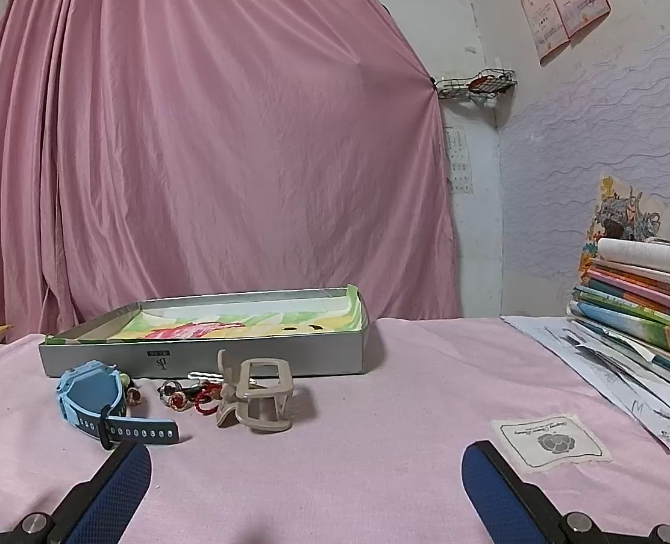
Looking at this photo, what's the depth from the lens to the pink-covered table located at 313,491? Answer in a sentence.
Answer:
It's about 15.8 centimeters away.
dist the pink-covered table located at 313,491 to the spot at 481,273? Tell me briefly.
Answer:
roughly 138.5 centimeters
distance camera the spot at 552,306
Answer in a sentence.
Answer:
It's 102.0 centimeters away.
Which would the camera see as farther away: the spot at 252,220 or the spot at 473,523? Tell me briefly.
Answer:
The spot at 252,220, I'd say.
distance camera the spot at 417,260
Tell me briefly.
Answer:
136.8 centimeters, roughly.
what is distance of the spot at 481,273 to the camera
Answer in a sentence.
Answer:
I'd say 140.5 centimeters.
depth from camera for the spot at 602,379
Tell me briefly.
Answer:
Approximately 24.3 centimeters.
